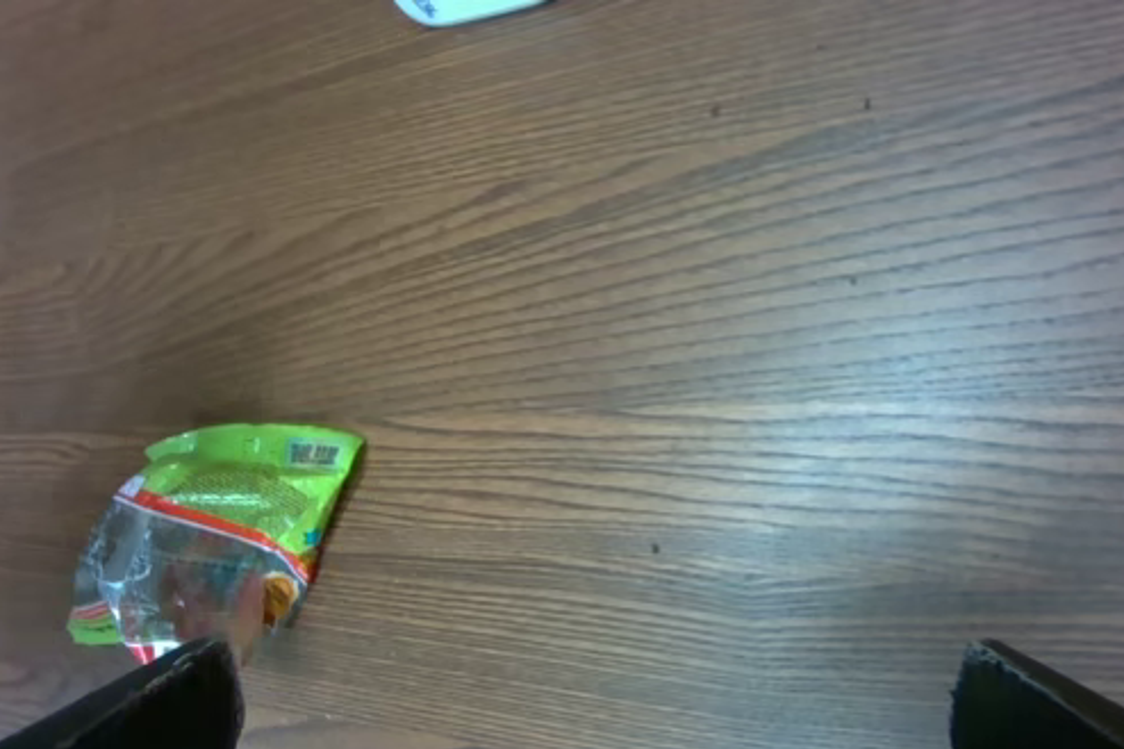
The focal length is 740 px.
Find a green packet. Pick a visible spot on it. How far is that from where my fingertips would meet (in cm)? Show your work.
Where the fingertips would meet: at (590, 677), depth ~ 9.5 cm
Green packet: at (201, 556), depth ~ 37.6 cm
Ahead = object depth - fingertip depth = 37.6 - 9.5 = 28.1 cm
Right of the fingertips ~ -20.0 cm
Down from the fingertips ~ 4.2 cm
Straight-line distance = sqrt(ahead**2 + right**2 + down**2) = sqrt(28.1**2 + (-20.0)**2 + 4.2**2) = 34.7 cm
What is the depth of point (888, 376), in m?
0.300
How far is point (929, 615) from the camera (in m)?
0.286
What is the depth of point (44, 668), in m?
0.497
